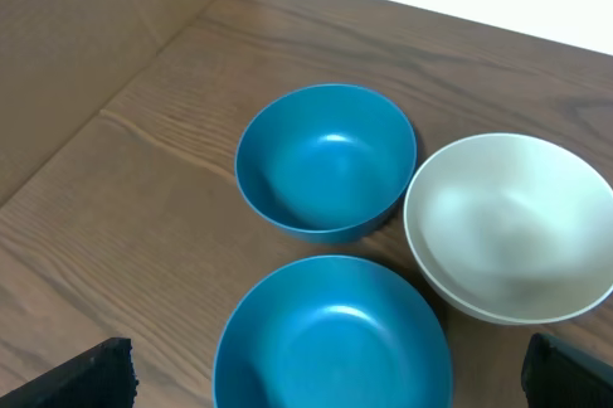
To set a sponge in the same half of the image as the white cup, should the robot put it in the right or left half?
right
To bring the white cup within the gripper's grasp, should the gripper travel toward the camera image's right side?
yes
